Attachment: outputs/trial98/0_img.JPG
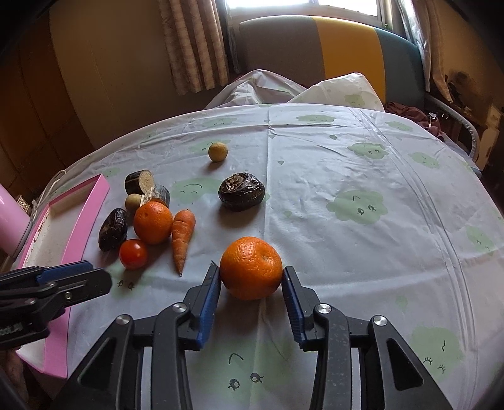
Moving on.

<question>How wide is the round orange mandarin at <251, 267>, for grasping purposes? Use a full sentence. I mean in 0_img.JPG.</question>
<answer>The real width of the round orange mandarin at <251, 267> is roughly 3.8 centimeters.</answer>
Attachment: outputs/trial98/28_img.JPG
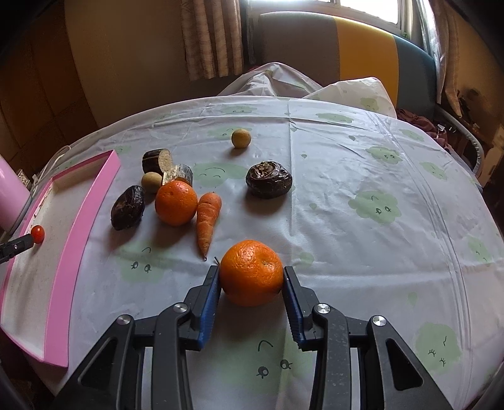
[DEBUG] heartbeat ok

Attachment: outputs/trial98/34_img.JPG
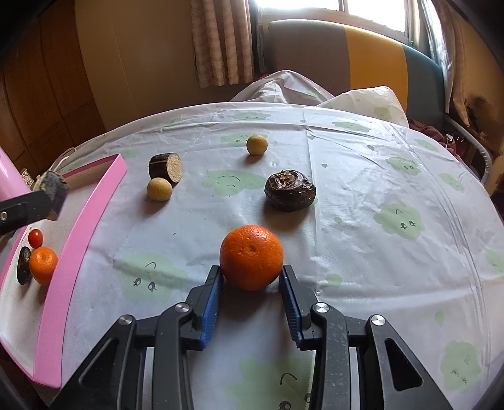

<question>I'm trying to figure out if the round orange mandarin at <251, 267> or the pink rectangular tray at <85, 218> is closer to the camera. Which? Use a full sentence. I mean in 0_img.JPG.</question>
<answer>Of the two, the round orange mandarin at <251, 267> and the pink rectangular tray at <85, 218>, the one nearest the camera is the round orange mandarin.</answer>
